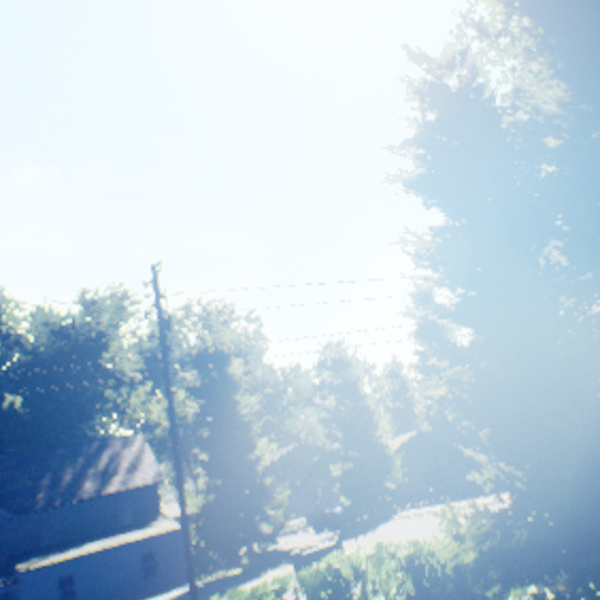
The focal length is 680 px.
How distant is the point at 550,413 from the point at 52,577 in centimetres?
4342

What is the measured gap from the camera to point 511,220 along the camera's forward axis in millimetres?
12373

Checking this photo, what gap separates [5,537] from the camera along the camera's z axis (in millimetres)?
52204

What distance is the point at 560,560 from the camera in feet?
40.2

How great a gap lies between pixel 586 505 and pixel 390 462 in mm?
53568

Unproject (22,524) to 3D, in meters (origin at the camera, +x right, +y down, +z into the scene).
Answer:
(-18.37, 14.54, 52.82)

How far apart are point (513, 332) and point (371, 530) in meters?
40.9

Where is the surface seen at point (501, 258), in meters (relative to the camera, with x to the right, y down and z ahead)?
(3.85, -0.82, 12.58)

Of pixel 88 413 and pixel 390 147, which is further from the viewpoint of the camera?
pixel 88 413

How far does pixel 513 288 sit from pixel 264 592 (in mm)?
12553

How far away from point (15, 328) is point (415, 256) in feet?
216

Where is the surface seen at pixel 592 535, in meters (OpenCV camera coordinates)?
(4.79, 3.72, 11.30)

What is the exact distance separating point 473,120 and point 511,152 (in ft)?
3.47

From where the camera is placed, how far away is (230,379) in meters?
50.8

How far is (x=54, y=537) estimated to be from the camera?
62733 mm

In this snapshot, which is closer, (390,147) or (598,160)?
(598,160)

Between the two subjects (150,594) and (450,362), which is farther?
(150,594)

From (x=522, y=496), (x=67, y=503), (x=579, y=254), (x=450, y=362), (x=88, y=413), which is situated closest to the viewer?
(x=579, y=254)

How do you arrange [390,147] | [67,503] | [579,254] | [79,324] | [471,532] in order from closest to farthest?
[579,254] < [471,532] < [390,147] < [67,503] < [79,324]

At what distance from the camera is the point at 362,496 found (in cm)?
6497

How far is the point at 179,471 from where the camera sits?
2280 centimetres

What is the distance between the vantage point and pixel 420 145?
13738 millimetres

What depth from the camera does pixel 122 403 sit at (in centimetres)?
6954
